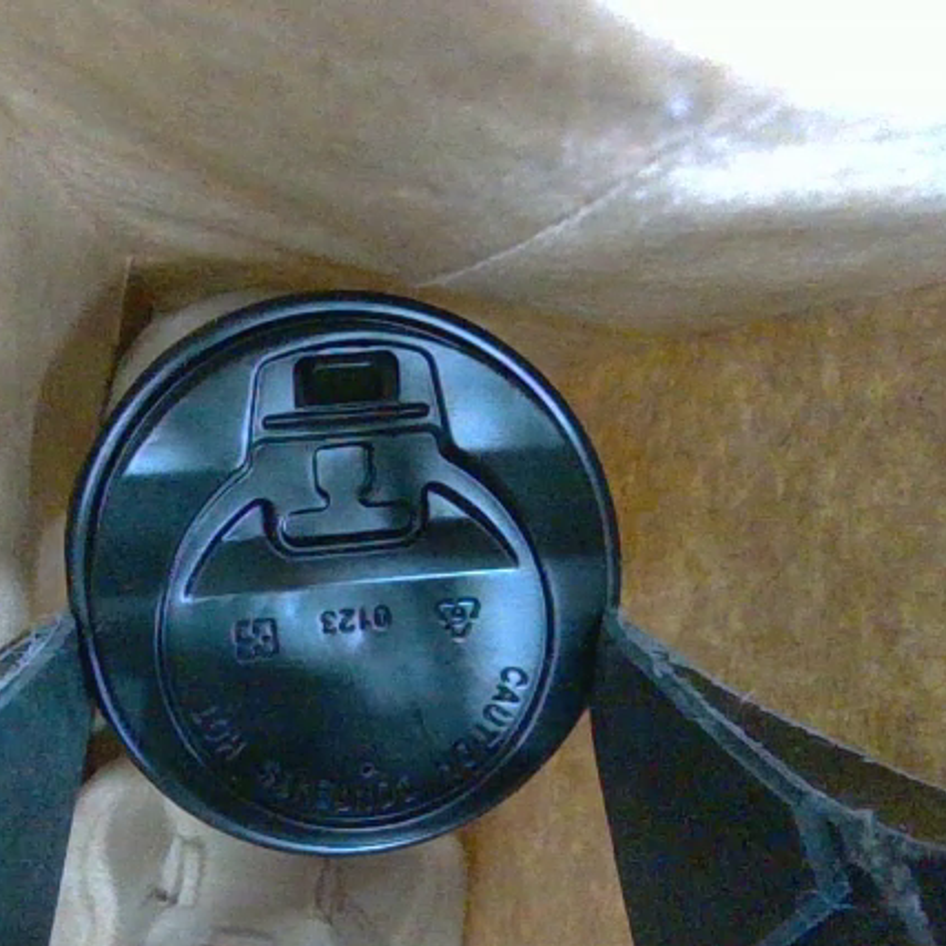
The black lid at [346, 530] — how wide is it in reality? 7.2 cm
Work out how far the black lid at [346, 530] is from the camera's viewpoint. 12.4 cm
